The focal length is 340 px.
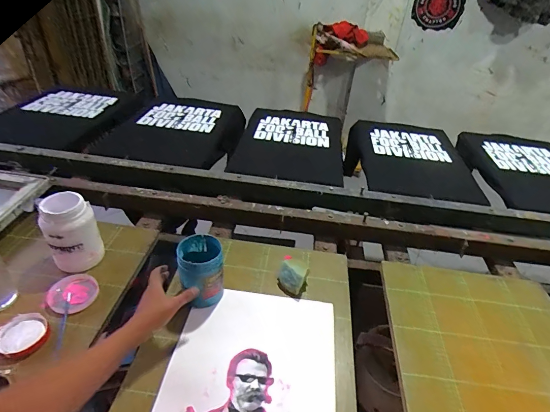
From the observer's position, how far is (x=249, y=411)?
21.91 inches

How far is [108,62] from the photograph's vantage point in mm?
2486

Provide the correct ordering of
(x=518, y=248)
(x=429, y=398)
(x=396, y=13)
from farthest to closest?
(x=396, y=13) → (x=518, y=248) → (x=429, y=398)

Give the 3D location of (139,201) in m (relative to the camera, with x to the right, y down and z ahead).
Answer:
(-0.371, -0.013, 0.945)

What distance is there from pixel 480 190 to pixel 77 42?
8.598 feet

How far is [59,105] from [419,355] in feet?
5.100

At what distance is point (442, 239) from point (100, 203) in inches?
36.83

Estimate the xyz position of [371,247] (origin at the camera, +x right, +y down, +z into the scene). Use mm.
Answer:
(275, 117, 957)

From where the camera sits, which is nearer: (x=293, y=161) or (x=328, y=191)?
(x=328, y=191)

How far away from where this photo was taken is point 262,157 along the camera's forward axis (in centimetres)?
135.8

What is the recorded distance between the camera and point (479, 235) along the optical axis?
0.908 meters

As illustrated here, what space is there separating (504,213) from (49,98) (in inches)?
69.07

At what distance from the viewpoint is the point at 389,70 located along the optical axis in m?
2.594

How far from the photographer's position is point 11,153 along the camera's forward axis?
1.073 meters

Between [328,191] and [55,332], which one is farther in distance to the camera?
[328,191]

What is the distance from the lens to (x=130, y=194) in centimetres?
93.8

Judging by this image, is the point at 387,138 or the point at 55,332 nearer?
the point at 55,332

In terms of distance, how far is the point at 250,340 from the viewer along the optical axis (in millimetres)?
656

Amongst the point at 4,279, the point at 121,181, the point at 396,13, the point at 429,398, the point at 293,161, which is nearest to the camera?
the point at 429,398

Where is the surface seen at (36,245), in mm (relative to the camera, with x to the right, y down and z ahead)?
(-545, 91, 795)

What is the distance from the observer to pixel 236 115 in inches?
53.51

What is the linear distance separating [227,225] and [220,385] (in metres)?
0.448

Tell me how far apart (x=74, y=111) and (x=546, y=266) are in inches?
67.75
